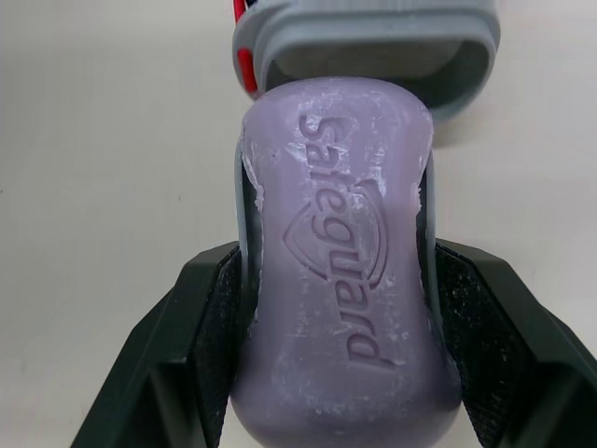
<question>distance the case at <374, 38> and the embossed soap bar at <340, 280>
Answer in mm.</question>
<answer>About 52 mm.</answer>
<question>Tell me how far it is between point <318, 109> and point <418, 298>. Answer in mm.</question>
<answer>About 45 mm.</answer>
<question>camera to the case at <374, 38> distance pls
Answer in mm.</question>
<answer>About 77 mm.</answer>
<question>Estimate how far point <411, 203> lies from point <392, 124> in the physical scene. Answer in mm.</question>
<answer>About 18 mm.</answer>
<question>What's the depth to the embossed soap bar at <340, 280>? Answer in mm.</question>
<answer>About 71 mm.</answer>
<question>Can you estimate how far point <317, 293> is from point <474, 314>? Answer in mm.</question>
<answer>About 31 mm.</answer>
